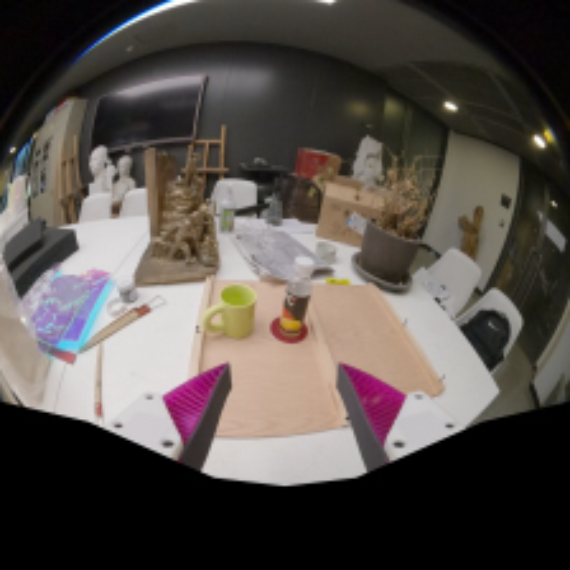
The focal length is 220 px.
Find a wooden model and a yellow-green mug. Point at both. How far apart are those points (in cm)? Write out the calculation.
Wooden model: at (181, 245), depth ≈ 60.9 cm
Yellow-green mug: at (235, 309), depth ≈ 42.5 cm
Gap in the image plane ≈ 27.0 cm
Depth gap = 60.9 - 42.5 = 18.4 cm
Total distance = √(gap in the image plane² + depth gap²) = √(27.0² + 18.4²) = 32.7 cm
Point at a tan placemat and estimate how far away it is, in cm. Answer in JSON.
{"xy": [278, 388], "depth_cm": 39.2}
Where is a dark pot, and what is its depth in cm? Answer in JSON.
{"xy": [388, 258], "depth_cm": 71.3}
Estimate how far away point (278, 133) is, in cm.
205.5
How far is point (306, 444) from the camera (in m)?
0.302
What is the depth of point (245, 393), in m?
0.372
